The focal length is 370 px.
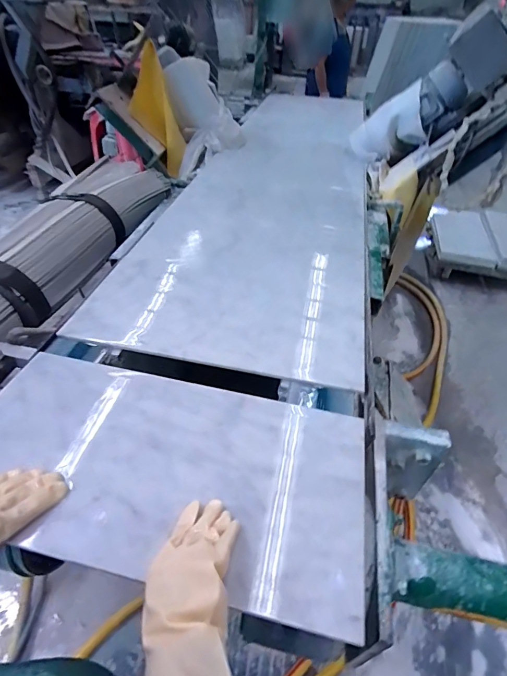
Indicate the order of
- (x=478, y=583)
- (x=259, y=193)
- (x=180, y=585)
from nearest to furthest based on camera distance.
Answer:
(x=180, y=585)
(x=478, y=583)
(x=259, y=193)

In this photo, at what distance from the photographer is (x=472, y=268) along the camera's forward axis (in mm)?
2011

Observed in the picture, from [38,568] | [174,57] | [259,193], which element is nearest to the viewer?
[38,568]

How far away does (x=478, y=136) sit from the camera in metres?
1.167

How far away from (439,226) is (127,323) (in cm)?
205.0

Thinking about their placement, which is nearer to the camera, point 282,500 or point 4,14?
point 282,500

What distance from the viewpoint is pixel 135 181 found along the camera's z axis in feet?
4.068

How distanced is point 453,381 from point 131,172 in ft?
5.075

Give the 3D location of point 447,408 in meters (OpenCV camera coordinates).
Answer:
(0.808, 0.294, 1.555)

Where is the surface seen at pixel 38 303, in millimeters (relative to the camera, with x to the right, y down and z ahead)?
(-589, -95, 1026)

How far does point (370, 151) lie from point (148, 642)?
1.529 meters

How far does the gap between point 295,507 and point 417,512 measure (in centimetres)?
97.4

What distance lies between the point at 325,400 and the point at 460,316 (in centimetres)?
158.3

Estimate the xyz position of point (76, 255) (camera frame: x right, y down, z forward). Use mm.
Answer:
(-508, -237, 1074)

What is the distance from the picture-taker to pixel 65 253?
1.052 meters

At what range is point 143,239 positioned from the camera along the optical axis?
99.4cm

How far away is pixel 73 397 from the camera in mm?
620

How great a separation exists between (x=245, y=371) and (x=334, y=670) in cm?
84.1

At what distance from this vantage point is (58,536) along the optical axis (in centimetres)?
46.2

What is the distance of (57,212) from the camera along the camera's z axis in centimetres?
107.7

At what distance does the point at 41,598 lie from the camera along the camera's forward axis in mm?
1028

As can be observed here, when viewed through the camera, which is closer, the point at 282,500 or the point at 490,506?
the point at 282,500

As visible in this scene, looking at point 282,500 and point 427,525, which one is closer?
point 282,500
